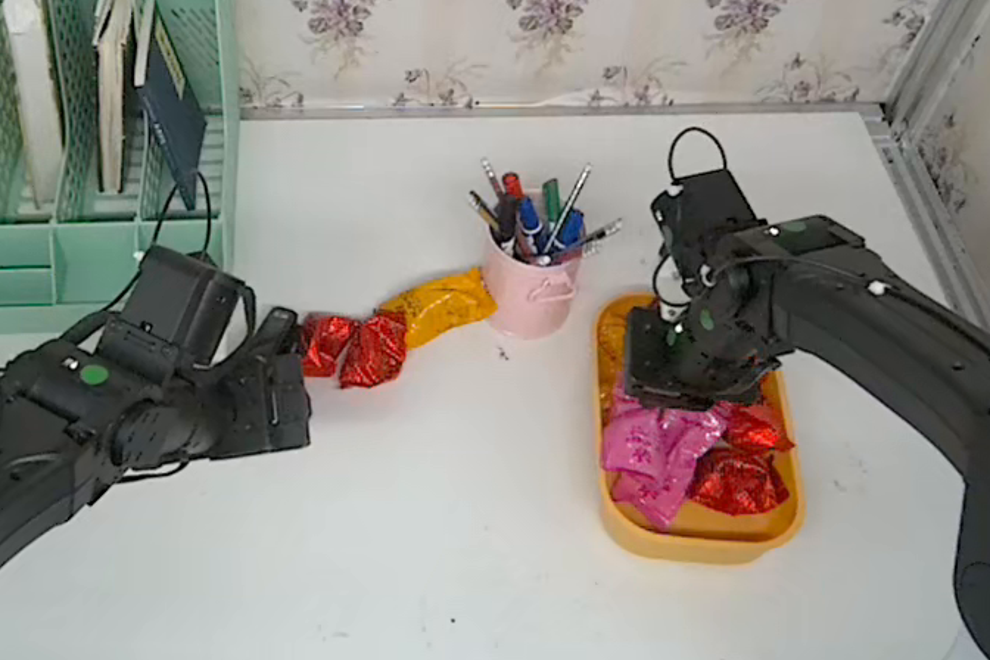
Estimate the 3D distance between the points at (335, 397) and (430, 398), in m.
0.097
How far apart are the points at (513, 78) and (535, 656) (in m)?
0.646
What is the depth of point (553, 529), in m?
0.919
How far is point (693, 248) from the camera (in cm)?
77.6
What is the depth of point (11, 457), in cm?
52.8
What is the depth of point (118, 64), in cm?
101.4
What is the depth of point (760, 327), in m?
0.680
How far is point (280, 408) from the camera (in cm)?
75.2
